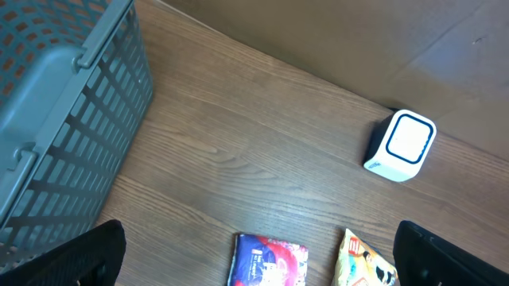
Input: What's the lateral misalignment of the grey basket at (76, 79) relative to the jaws? Report lengths in metres. Roughly is fine.
Output: Left: 0.18 meters.
Input: In the direction the gripper is pointing, how far off is the grey basket at (76, 79)? Report lengths in metres. Roughly is fine.
Output: 0.18 meters.
Input: Report the grey basket at (76, 79)'s offset above or below the gripper's aim line in the gripper frame. Report lengths in metres. Roughly is fine.
Output: Up: 0.02 meters.
